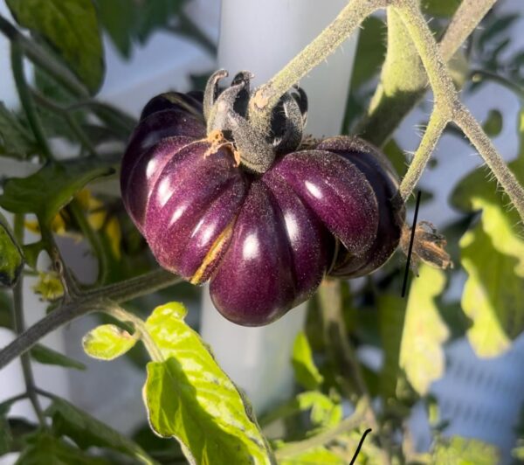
Is the ribbed tomato fruit seen at 254,204 more remote from the camera than the small green leaflet seen at 424,331? Return a boolean.
False
Say the depth of the tomato calyx seen at 241,127. Use m. No need to be exact. Leave out the unit.
0.29
Depth of the green leaf seen at 197,397 from the viewer? Use m. No need to be exact. Leave out the unit.
0.32
Which is nearer to us in this shot, the spot at 228,240 or the blurred leaf seen at 492,293?
spot at 228,240
Let me check the distance from the ribbed tomato fruit seen at 254,204 to the green leaf seen at 197,397. Use m. No need to be exact. Leave out the unit.
0.06
Report the depth value at the spot at 437,246. Use m. No need to be exact. Leave out the unit.
0.32
If I drew a straight line from the spot at 152,374 to the small green leaflet seen at 424,331, how long would it be? Use m. No need to be exact. Leave out the unit.
0.14
